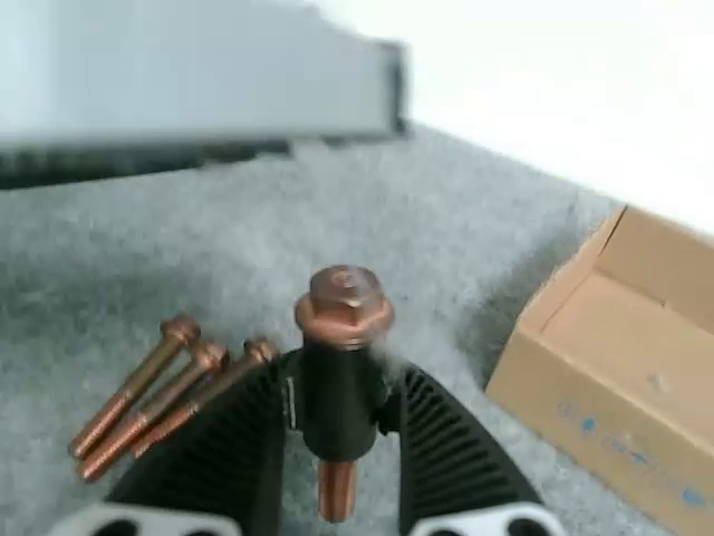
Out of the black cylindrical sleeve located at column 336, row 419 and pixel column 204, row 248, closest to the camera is the black cylindrical sleeve located at column 336, row 419.
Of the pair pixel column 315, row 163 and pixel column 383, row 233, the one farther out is pixel column 315, row 163.
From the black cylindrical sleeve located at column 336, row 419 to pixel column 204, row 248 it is 0.222 metres.
